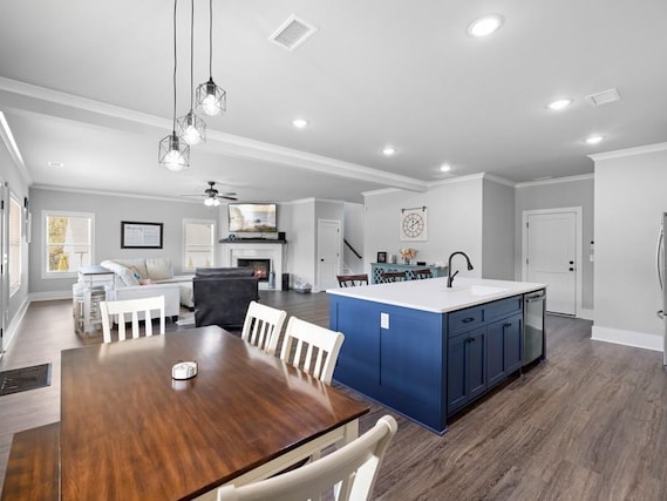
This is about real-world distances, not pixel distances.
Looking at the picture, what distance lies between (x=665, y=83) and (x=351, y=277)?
10.3 feet

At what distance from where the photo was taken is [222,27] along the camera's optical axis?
196cm

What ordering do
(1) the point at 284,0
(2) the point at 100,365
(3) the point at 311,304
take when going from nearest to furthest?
(2) the point at 100,365 < (1) the point at 284,0 < (3) the point at 311,304

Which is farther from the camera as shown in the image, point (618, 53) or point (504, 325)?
point (504, 325)

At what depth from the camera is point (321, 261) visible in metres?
9.03

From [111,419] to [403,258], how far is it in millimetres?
6273

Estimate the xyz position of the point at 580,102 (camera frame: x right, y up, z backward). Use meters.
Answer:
(2.19, 1.31, -3.10)

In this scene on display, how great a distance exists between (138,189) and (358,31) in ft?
23.1

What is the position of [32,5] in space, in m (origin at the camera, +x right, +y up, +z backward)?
(-1.64, 1.33, -1.73)

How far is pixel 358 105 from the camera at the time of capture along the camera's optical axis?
3.09m

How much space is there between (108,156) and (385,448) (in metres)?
5.47

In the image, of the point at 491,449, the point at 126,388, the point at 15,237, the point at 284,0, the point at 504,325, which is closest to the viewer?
the point at 126,388

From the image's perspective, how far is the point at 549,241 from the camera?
636 centimetres

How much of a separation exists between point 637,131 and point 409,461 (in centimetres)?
430

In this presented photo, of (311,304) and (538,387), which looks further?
(311,304)

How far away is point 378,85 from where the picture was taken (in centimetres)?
271

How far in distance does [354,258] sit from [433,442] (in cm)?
811

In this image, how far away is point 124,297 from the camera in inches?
186

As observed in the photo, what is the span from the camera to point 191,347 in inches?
70.7

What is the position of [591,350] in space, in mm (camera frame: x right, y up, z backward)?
(3139, -1218, -4263)

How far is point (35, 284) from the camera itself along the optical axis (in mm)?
6812

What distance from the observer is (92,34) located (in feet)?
6.50

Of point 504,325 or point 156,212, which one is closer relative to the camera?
point 504,325
